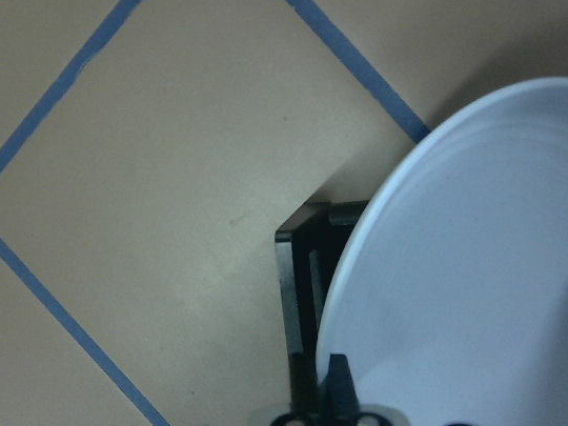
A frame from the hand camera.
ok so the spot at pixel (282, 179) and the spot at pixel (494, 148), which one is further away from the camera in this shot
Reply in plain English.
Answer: For the spot at pixel (282, 179) versus the spot at pixel (494, 148), the deeper object is the spot at pixel (282, 179).
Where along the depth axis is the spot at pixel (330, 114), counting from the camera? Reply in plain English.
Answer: Looking through the camera, the spot at pixel (330, 114) is about 259 mm away.
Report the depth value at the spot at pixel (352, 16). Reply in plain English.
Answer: The spot at pixel (352, 16) lies at roughly 248 mm from the camera.
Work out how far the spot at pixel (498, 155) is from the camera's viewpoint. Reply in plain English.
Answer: The spot at pixel (498, 155) appears at a camera distance of 187 mm.
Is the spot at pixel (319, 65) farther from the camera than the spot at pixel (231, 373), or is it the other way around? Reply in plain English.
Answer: For the spot at pixel (319, 65) versus the spot at pixel (231, 373), the deeper object is the spot at pixel (231, 373).
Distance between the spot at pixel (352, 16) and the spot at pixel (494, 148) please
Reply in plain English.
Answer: In the real scene, the spot at pixel (352, 16) and the spot at pixel (494, 148) are separated by 108 mm, point to point.
